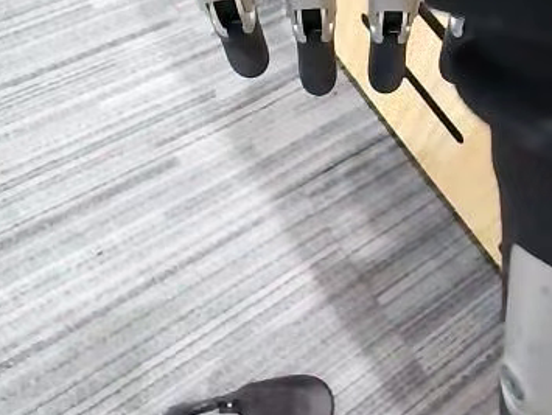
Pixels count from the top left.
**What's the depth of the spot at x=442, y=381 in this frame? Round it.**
Roughly 61 cm from the viewpoint.

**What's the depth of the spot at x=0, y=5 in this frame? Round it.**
Roughly 83 cm from the viewpoint.

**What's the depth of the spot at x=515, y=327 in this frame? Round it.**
Roughly 8 cm from the viewpoint.

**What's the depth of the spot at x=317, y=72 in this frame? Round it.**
Roughly 19 cm from the viewpoint.

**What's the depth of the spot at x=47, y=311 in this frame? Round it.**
Roughly 64 cm from the viewpoint.

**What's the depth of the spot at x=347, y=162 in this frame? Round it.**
Roughly 73 cm from the viewpoint.

